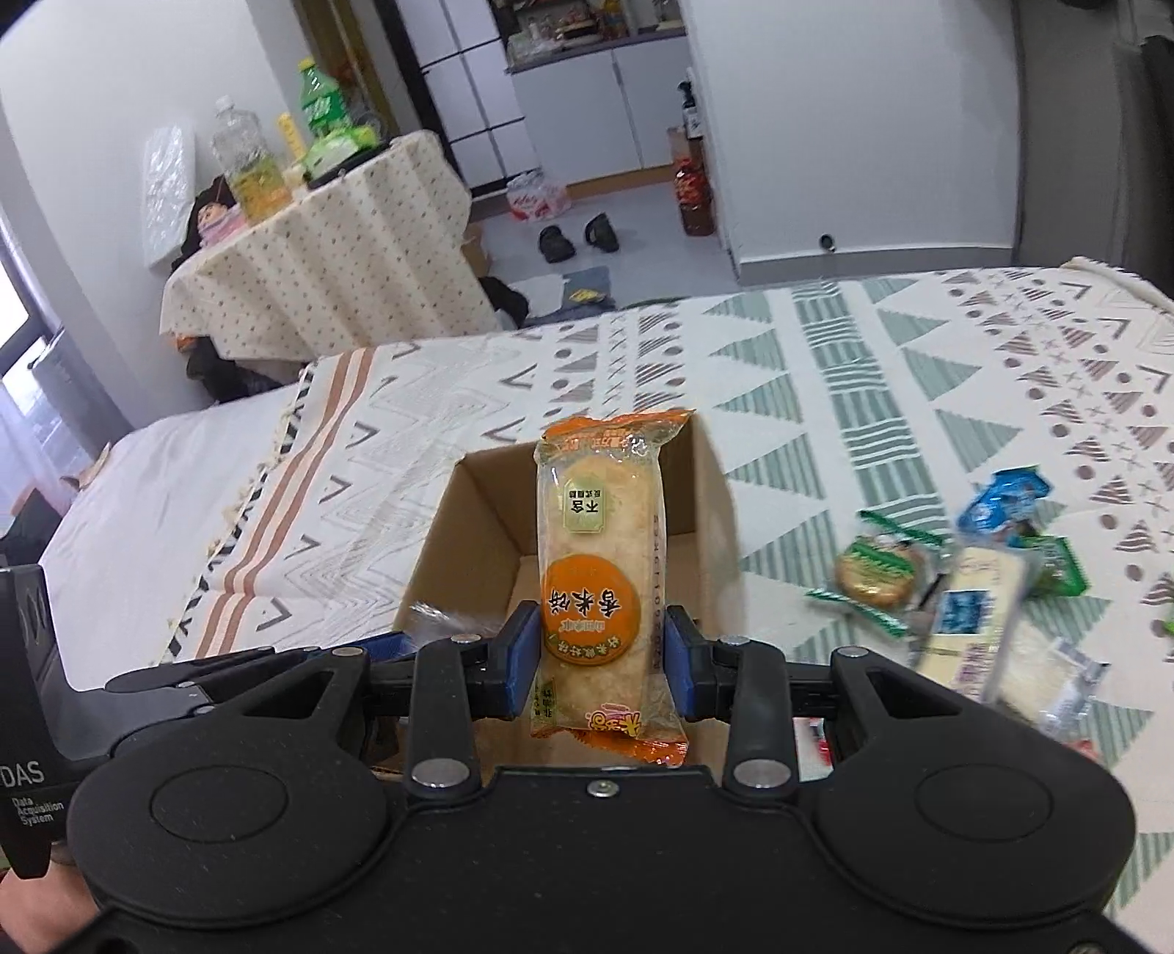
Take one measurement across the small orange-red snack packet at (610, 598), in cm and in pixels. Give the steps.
Actual span ~ 8.6 cm
Edge pixels: (609, 749), (612, 419)
Span in pixels = sqrt((612 - 609)**2 + (749 - 419)**2) = 330 px
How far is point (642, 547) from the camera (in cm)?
13.4
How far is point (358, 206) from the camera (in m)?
0.695
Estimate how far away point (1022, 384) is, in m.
0.375
